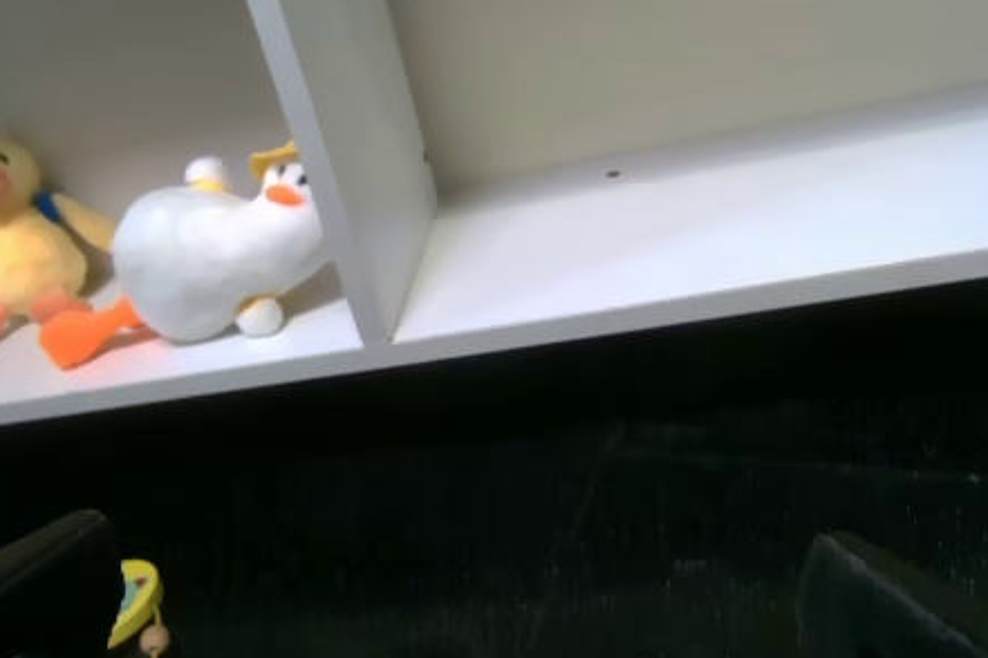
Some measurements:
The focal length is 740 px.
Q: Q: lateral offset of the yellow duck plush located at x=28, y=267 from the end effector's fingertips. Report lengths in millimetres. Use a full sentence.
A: With respect to the gripper tips, the lateral displacement of the yellow duck plush located at x=28, y=267 is 267mm to the left.
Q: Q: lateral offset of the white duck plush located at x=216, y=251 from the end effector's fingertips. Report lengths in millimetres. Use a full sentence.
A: With respect to the gripper tips, the lateral displacement of the white duck plush located at x=216, y=251 is 122mm to the left.
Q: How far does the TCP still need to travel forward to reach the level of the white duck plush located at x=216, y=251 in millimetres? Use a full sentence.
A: To be level with the white duck plush located at x=216, y=251, the gripper must still advance 237mm.
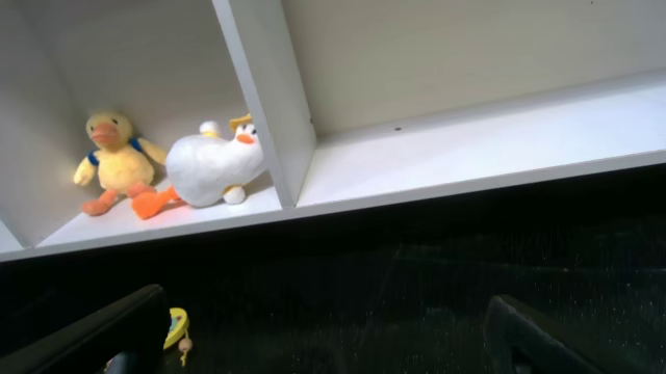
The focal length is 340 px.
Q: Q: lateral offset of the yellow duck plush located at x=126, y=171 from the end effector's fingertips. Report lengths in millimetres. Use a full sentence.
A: With respect to the gripper tips, the lateral displacement of the yellow duck plush located at x=126, y=171 is 267mm to the left.
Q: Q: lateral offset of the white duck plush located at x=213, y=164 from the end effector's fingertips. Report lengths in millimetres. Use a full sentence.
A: With respect to the gripper tips, the lateral displacement of the white duck plush located at x=213, y=164 is 122mm to the left.
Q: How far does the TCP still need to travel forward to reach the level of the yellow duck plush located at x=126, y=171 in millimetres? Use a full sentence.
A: To be level with the yellow duck plush located at x=126, y=171, the gripper must still advance 314mm.
